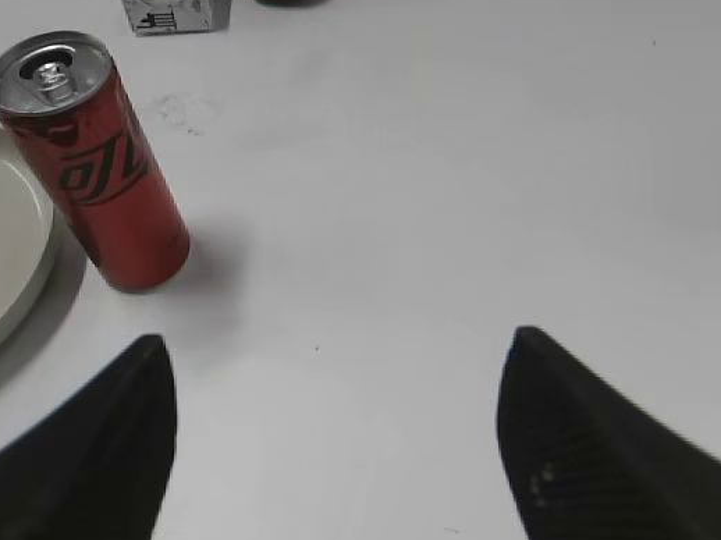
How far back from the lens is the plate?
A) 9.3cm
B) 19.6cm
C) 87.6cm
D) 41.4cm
D) 41.4cm

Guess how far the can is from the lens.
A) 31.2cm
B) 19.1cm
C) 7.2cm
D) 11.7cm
A) 31.2cm

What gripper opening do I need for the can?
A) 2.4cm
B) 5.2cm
B) 5.2cm

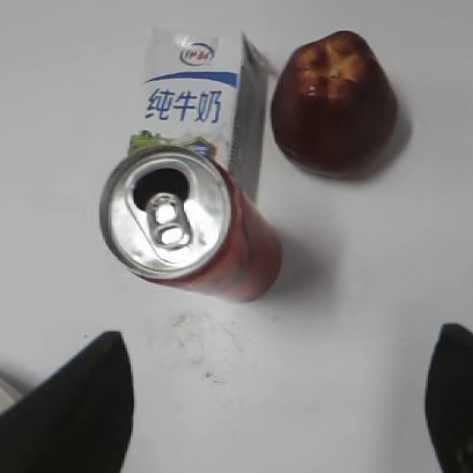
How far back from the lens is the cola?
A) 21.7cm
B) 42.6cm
A) 21.7cm

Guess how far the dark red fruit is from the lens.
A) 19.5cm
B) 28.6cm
B) 28.6cm

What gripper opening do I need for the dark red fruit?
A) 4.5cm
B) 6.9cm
B) 6.9cm

